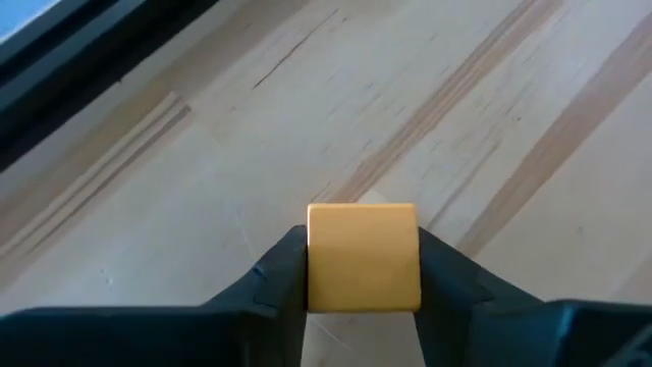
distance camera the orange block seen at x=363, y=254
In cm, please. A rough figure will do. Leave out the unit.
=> 9
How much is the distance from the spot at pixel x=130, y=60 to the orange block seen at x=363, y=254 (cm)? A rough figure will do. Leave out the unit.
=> 11
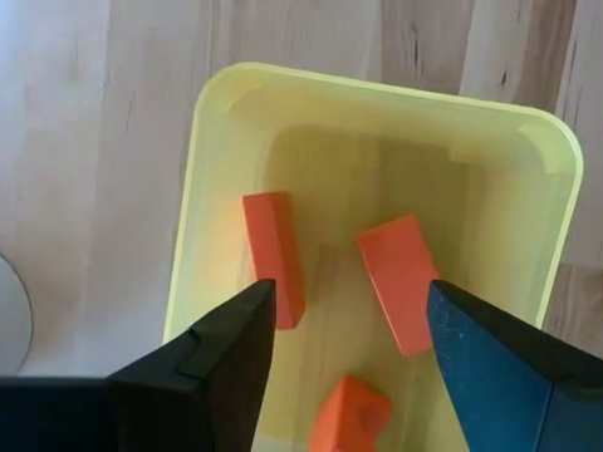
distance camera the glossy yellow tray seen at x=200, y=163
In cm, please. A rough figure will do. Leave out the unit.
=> 14
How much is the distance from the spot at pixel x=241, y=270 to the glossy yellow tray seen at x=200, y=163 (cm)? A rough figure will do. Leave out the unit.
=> 8
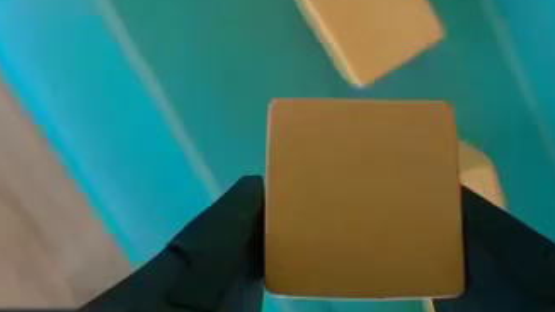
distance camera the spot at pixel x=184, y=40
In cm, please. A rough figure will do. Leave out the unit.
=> 18
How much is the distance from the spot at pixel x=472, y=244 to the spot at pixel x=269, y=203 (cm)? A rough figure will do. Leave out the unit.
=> 3
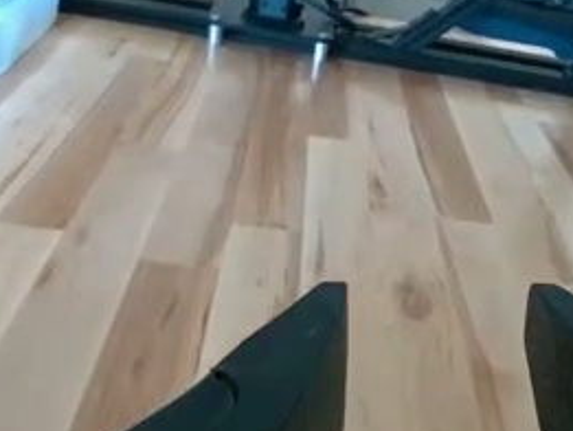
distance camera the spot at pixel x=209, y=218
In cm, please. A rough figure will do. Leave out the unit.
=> 44
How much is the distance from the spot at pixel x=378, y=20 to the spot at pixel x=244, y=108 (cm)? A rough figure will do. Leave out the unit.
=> 27
